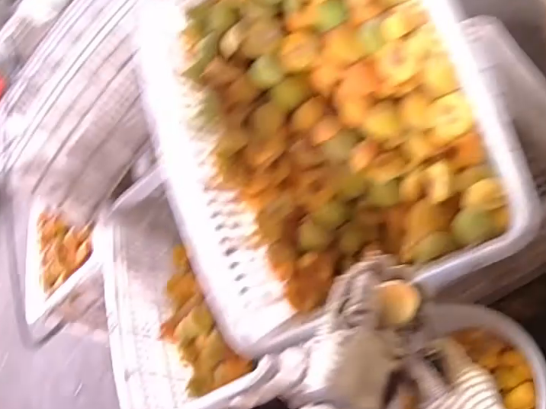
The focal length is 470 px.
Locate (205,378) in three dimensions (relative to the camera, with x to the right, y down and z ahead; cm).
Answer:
(-15.5, 34.3, 90.9)

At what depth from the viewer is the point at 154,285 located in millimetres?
1005

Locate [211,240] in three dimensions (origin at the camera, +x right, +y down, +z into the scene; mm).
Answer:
(-74, 41, 554)

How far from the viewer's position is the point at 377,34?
20.39 inches

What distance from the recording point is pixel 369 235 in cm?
63.3

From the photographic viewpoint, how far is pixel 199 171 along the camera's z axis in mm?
593

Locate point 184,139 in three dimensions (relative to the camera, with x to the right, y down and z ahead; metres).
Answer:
(-0.116, -0.081, 0.587)

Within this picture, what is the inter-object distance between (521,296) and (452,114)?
0.386m

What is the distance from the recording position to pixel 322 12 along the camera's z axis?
1.839 ft

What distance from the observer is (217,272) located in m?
0.542

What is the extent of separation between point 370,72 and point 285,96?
12.0cm

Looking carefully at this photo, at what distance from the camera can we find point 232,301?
1.789ft

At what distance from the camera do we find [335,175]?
0.614 metres

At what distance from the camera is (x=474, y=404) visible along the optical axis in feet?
1.031

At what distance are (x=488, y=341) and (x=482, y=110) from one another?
1.096ft
